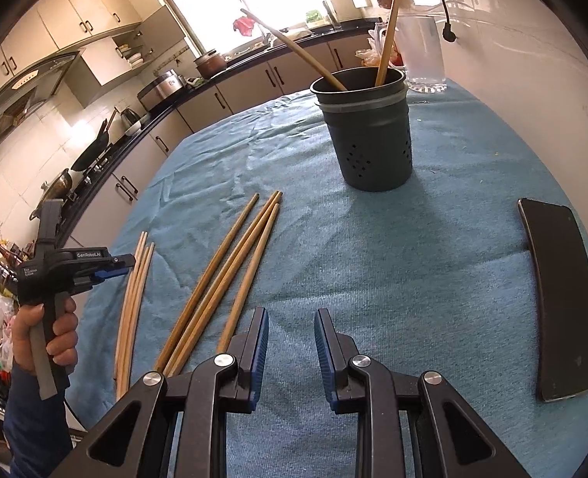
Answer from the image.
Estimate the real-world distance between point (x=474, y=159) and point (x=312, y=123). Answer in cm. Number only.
24.3

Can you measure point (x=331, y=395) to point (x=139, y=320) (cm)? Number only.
24.7

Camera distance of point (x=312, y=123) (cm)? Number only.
34.5

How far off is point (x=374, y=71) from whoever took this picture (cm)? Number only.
17.4

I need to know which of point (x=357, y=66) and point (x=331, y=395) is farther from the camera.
point (x=357, y=66)

